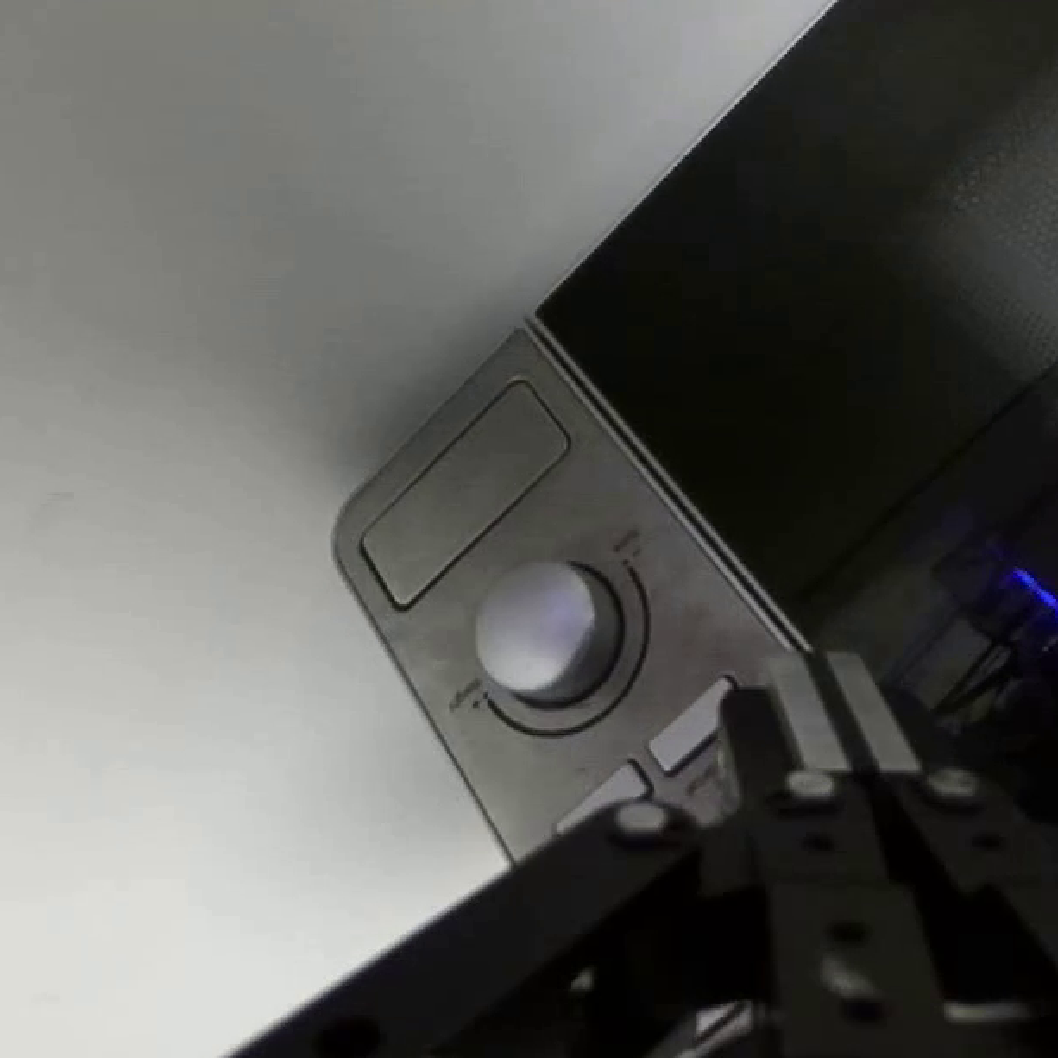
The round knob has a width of 3 centimetres.
